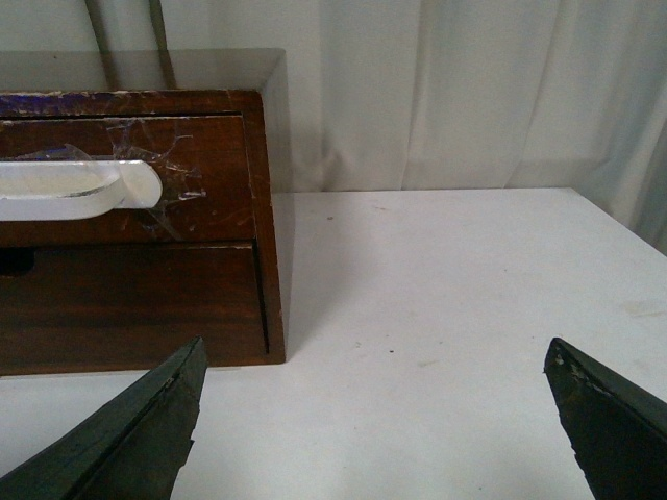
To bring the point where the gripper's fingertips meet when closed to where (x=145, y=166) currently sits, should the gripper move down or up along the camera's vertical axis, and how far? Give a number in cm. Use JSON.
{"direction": "up", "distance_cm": 7.4}

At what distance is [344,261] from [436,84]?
0.885ft

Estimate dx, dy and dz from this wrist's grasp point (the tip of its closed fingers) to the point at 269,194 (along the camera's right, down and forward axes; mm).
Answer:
(-48, -60, 156)

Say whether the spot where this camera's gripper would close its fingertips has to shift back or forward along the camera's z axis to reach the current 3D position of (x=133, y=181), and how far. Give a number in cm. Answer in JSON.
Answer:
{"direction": "forward", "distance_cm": 14.3}

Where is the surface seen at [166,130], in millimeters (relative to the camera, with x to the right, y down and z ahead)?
(-95, -70, 234)

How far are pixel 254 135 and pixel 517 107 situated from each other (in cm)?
46.0

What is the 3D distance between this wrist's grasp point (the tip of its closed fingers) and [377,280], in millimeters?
353

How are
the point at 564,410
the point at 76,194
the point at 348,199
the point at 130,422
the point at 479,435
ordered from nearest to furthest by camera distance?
the point at 130,422
the point at 564,410
the point at 76,194
the point at 479,435
the point at 348,199

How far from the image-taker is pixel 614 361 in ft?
1.135

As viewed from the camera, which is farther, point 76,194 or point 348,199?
point 348,199

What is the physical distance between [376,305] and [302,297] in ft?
0.247

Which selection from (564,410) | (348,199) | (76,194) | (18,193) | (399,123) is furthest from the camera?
(348,199)

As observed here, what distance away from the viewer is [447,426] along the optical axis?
293mm

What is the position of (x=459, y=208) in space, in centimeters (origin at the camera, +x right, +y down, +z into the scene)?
(18.2, -6.7, 60.3)

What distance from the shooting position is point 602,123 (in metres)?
0.584

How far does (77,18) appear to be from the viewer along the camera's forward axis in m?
0.487

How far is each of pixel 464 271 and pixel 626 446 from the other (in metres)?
0.402

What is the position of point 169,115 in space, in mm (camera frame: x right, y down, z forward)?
(-92, -78, 231)

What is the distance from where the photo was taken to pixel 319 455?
0.273 metres

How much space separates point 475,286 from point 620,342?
0.446 ft

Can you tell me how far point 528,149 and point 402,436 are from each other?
49.4cm

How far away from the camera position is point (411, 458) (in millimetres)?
272

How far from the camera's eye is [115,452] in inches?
2.60

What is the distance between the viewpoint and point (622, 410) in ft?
0.252

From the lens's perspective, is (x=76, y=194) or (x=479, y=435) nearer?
(x=76, y=194)

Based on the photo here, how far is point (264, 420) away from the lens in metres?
0.296

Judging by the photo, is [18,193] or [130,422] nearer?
[130,422]
